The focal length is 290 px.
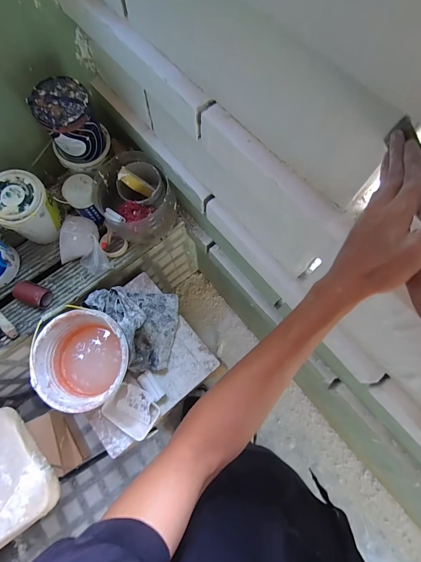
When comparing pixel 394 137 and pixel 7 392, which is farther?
pixel 7 392

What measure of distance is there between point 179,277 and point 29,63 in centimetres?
94.5

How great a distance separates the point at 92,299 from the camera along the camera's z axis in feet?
3.20

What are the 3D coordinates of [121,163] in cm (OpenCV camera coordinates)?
(-29.2, -38.6, 94.8)

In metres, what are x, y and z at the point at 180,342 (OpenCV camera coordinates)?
(-0.105, 0.213, 1.008)

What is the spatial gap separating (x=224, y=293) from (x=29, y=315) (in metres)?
0.87

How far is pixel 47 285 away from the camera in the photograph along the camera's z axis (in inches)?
39.23

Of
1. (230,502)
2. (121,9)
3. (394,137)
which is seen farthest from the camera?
(121,9)

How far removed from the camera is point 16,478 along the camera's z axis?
0.84 metres

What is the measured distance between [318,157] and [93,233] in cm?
78.1

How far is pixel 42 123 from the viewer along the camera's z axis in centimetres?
74.8

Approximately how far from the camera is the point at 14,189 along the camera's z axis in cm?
87.8

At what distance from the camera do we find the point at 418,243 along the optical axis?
248mm

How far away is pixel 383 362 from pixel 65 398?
82.9 centimetres

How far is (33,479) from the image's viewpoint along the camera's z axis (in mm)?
841

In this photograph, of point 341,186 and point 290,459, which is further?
point 290,459

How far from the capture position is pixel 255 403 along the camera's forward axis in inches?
12.33

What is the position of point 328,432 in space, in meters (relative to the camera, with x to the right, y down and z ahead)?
(0.539, 0.695, 1.323)

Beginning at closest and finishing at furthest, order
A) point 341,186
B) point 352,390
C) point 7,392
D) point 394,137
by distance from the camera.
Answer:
point 394,137 → point 341,186 → point 352,390 → point 7,392

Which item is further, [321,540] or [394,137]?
[321,540]

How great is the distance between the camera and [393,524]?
121.2 cm

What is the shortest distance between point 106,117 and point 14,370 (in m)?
0.98

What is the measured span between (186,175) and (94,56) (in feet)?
1.50
